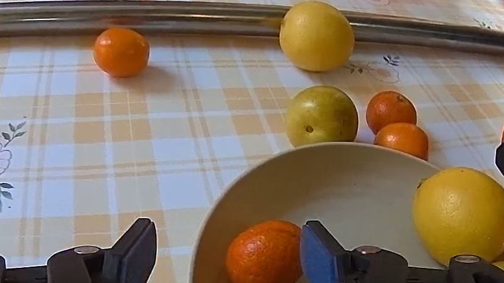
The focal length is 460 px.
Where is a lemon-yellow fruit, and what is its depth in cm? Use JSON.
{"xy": [316, 37], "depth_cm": 33.4}
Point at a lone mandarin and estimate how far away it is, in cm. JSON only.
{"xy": [120, 52], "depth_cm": 30.8}
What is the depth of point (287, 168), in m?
0.248
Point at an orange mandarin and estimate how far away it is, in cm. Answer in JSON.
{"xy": [265, 258], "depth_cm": 18.8}
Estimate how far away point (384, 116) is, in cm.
30.1
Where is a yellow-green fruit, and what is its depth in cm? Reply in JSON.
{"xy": [321, 116], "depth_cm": 26.7}
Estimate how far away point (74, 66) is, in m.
0.327
